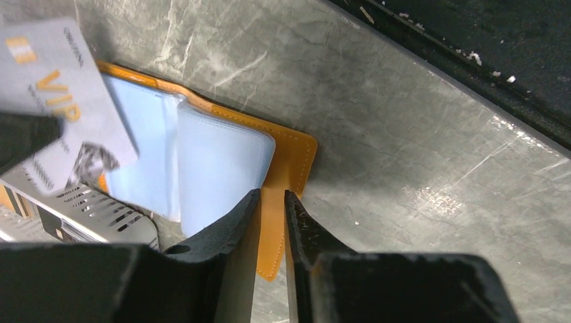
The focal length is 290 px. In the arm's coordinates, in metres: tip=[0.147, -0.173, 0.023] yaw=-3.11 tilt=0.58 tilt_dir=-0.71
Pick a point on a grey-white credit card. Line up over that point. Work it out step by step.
Grey-white credit card: pixel (52, 84)
Where the gripper would land: (283, 185)
Offset right in the picture ≈ -0.115 m
Offset up in the picture ≈ 0.050 m
Picture right, in the arm's axes = (cos(yaw), sin(yaw)) = (cos(-3.11), sin(-3.11)) = (-1.000, -0.032)
Picture up, in the arm's axes = (-sin(yaw), cos(yaw)) = (0.032, -1.000)
Move = offset right · picture right + offset up · picture up = -0.115 · (-1.000, -0.032) + 0.050 · (0.032, -1.000) = (0.117, -0.046) m
Goal = tip + move = (0.147, -0.173) + (0.117, -0.046) = (0.264, -0.219) m
Length of the move = √(0.117² + (-0.046)²) = 0.126 m
Lined up before the move (within 0.02 m)? 0.126 ≥ 0.02, so no
